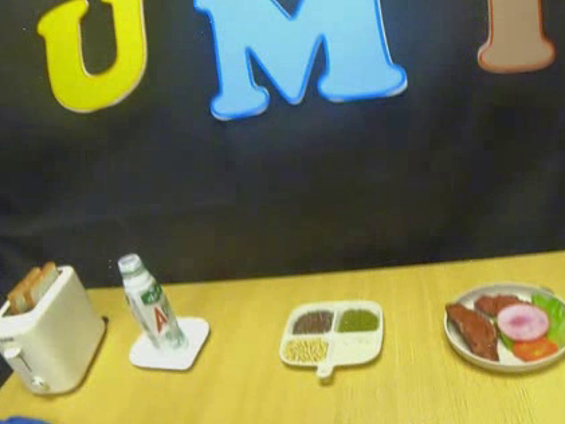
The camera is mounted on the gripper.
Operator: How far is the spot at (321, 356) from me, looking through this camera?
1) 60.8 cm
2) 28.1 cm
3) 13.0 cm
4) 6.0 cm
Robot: 1
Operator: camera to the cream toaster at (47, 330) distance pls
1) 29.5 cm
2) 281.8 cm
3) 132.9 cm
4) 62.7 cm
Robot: 4
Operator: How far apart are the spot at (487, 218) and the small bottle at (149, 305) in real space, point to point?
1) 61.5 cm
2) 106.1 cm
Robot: 1
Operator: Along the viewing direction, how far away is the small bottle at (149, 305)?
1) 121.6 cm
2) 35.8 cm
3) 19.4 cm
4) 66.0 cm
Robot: 4
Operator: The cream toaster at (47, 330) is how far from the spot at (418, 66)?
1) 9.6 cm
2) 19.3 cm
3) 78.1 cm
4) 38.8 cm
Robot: 3
